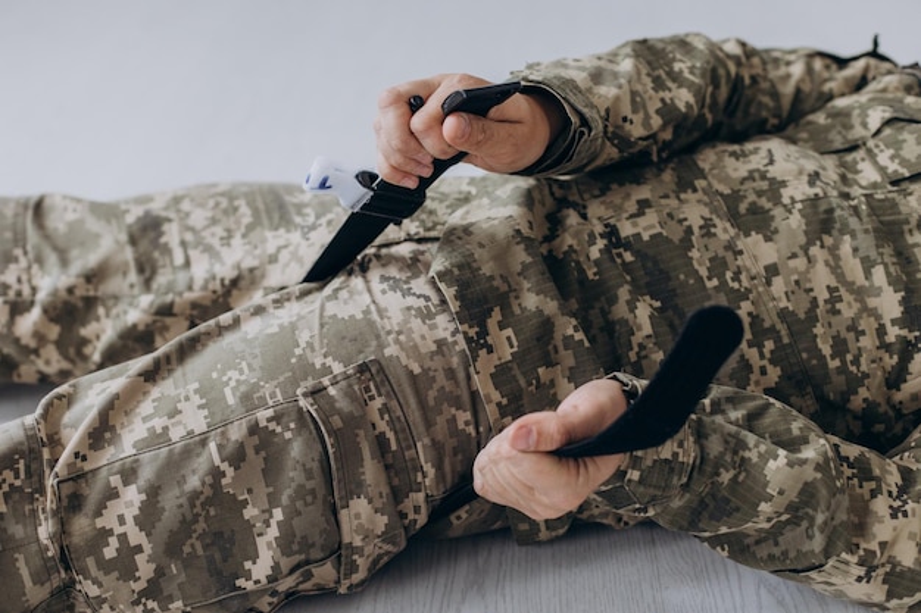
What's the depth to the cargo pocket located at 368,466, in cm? Close to 133.9 centimeters.
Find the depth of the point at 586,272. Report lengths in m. The depth is 1.436 meters.
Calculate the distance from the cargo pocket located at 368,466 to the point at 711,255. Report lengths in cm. It's about 36.8 centimeters.
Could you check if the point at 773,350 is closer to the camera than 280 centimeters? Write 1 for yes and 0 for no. 1
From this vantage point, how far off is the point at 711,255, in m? It's roughly 1.444 meters from the lens.
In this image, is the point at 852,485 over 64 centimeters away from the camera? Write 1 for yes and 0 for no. 1
